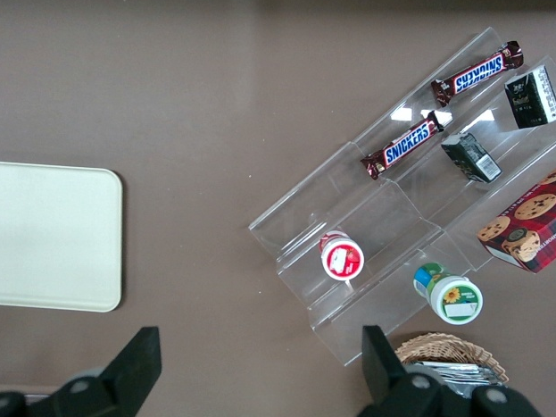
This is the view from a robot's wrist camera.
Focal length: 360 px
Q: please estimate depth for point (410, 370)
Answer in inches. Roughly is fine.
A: 22
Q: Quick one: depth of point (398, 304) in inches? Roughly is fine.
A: 21
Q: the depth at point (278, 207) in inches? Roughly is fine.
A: 24
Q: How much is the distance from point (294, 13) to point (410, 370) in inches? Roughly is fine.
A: 24
